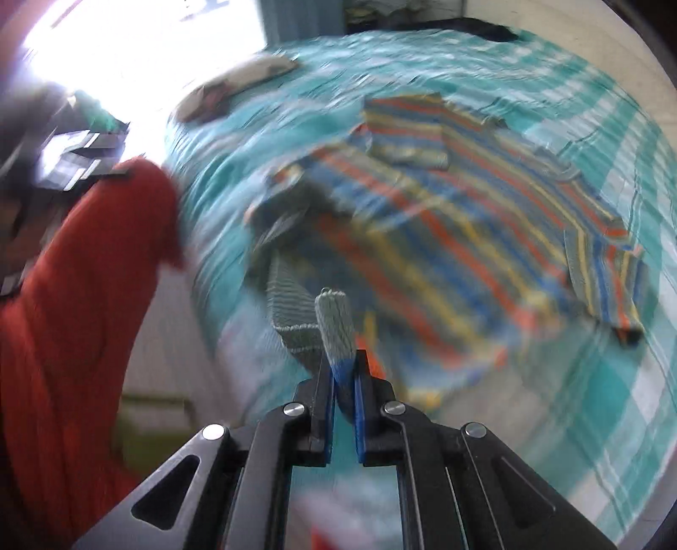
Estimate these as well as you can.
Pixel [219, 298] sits 23.5 centimeters from the camera.
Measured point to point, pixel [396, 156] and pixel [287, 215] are 15.7 centimeters apart.
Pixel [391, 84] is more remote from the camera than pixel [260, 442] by 32.6 centimeters.
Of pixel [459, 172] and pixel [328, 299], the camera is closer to pixel [328, 299].
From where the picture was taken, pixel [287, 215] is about 21.1 centimeters away.
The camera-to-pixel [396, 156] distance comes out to 27.3 centimeters.
